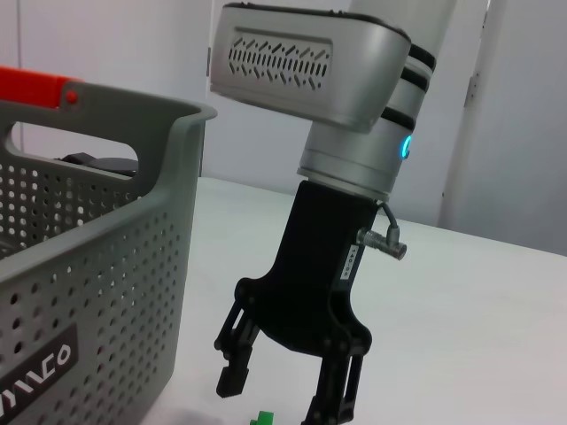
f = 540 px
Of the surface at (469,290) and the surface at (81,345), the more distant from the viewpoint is the surface at (469,290).
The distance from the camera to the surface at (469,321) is 0.537 m.
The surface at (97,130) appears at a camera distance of 0.391 m.
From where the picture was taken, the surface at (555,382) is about 0.452 m away.
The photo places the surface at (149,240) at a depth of 0.291 m.
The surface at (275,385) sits 0.399 m from the camera.
